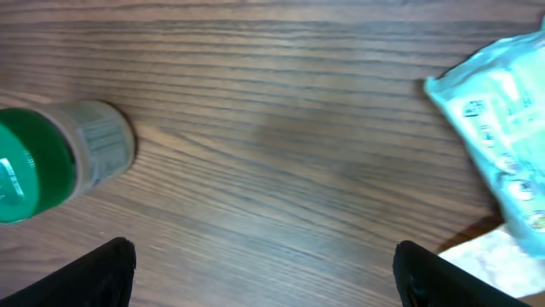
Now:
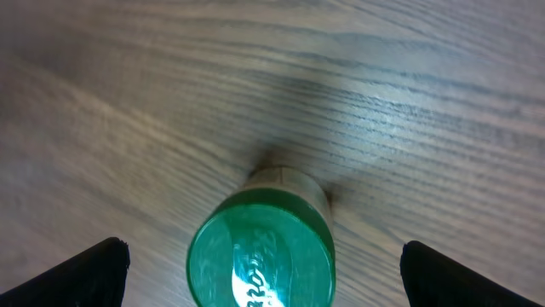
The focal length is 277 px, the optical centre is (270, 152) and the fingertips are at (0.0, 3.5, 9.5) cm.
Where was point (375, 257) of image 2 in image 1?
[181, 161]
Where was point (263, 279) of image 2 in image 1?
out of view
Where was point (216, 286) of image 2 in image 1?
out of view
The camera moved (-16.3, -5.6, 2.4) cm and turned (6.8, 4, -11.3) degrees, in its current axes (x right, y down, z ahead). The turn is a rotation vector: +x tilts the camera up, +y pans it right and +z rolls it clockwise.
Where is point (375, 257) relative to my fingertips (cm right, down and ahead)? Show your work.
Same point in image 1: (181, 161)
Lens distortion: small
Corrected for the turn = (181, 161) rotated by (-6.8, -4, 11.3) degrees = (155, 174)
Shift in x = 155 - 375 = -220 px
Pixels from centre = 155 - 270 = -115 px
Depth = (focal length * move right - pixels from centre * move ahead) / shift = (277 * (-16.3) - (-115) * 2.4) / (-220) = (-4515.1 - (-276)) / (-220) = -4239.1 / (-220) = 19.3 cm
Right of the camera = (x - centre x) * depth / focal length = (375 - 270) * 19.3 / 277 = 7.3 cm
Down from the camera = (y - centre y) * depth / focal length = (257 - 152) * 19.3 / 277 = 7.3 cm
Offset = (right, down, depth) - fingertips = (7.3, 7.3, 19.3) - (0.0, 3.5, 9.5) = (7.3, 3.8, 9.8) cm
Would the fingertips close on that exact spot? no
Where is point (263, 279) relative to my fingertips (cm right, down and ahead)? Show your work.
Same point in image 1: out of view, so can't triangulate
Depth by eye ≈ 11.6 cm
Right of the camera = (x - centre x) * depth / focal length = (263 - 270) * 11.6 / 277 = -0.3 cm
Down from the camera = (y - centre y) * depth / focal length = (279 - 152) * 11.6 / 277 = 5.3 cm
Offset = (right, down, depth) - fingertips = (-0.3, 5.3, 11.6) - (0.0, 3.5, 9.5) = (-0.3, 1.8, 2.1) cm
Would the fingertips close on that exact spot? no
